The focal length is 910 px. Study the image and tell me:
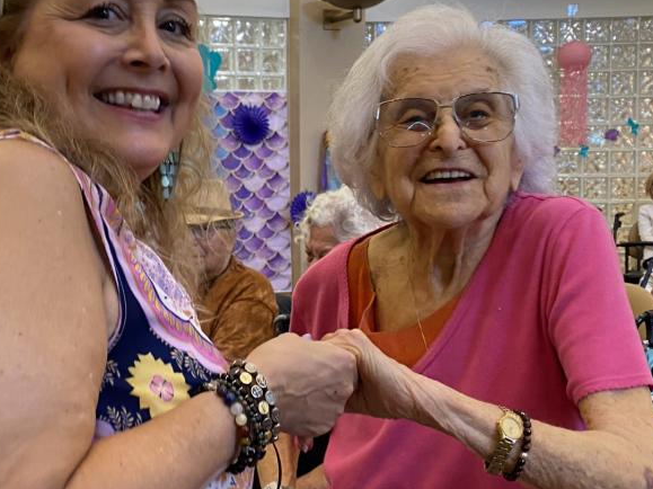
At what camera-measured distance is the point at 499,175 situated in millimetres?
1348

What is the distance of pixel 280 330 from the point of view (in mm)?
3536

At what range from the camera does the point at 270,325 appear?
11.0 ft

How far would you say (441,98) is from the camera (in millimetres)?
1365

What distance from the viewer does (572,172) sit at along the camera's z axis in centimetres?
854

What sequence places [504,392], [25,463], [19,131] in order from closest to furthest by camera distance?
[25,463]
[19,131]
[504,392]

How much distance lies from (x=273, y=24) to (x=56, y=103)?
23.6ft

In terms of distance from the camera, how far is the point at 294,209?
759 cm

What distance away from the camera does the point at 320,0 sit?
7.80 metres

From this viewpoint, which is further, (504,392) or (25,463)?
(504,392)

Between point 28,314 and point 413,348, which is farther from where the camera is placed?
point 413,348

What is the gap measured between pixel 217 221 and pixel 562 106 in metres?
5.98

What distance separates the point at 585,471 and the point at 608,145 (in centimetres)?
793

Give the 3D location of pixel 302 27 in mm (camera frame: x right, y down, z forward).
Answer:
(-211, -1853, 7773)

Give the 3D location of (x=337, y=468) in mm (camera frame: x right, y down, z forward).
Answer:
(15, 331, 1355)

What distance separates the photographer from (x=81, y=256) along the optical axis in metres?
0.74

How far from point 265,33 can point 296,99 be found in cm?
64

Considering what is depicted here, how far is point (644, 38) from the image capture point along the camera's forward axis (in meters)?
8.48

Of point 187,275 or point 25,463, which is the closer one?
point 25,463

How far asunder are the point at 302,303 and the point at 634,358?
1.97 feet

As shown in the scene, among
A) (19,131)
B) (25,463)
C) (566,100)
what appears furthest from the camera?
(566,100)

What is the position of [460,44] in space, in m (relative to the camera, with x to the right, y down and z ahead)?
(0.20, -0.30, 1.39)

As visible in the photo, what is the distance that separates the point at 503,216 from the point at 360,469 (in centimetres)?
42
